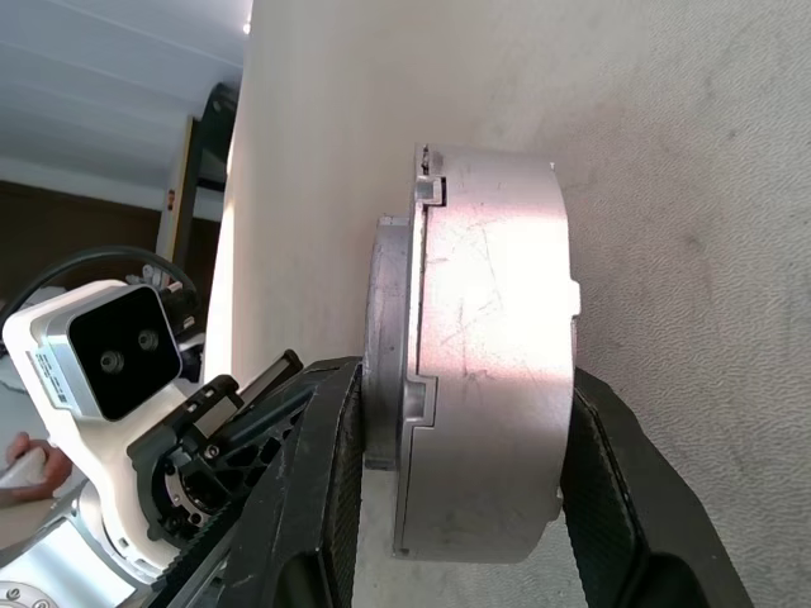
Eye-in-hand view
<question>What is the maximum extent of the motor housing (cm)?</question>
<answer>7.2 centimetres.</answer>
<question>Estimate the motor housing's real width, not how big it looks in the image. Answer in cm.</question>
<answer>3.6 centimetres.</answer>
<question>distance from camera to the motor housing (cm)?</question>
<answer>7.6 centimetres.</answer>
